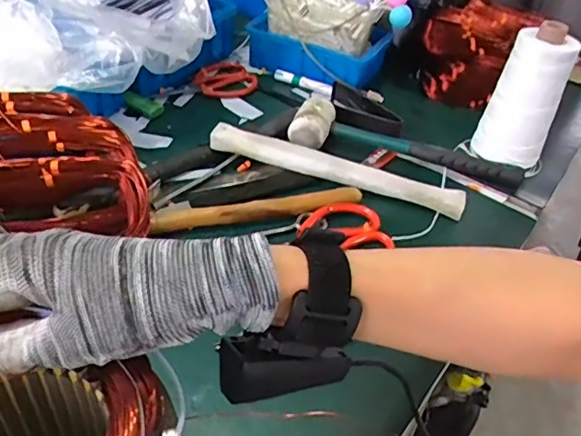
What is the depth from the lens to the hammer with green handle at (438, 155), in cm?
68.2
